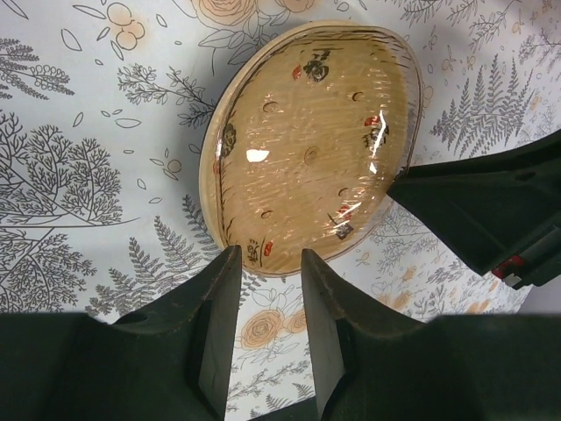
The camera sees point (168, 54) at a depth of 15.9 cm.
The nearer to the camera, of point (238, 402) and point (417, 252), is point (238, 402).
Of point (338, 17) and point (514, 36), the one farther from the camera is point (514, 36).
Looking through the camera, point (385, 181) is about 24.7 cm away.
